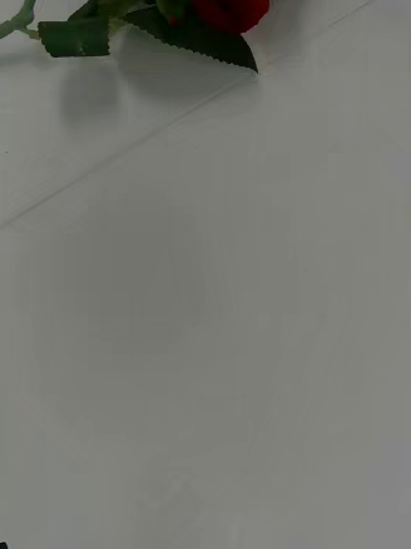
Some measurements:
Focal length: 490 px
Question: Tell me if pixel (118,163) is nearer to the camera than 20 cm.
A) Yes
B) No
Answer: B) No

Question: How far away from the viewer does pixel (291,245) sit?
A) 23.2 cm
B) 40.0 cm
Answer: A) 23.2 cm

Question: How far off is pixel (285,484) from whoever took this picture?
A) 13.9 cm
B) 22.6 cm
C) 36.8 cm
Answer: B) 22.6 cm

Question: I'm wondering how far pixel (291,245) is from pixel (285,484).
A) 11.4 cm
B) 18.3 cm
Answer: A) 11.4 cm

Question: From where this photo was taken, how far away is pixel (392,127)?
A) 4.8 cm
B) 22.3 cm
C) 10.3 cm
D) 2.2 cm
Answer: B) 22.3 cm

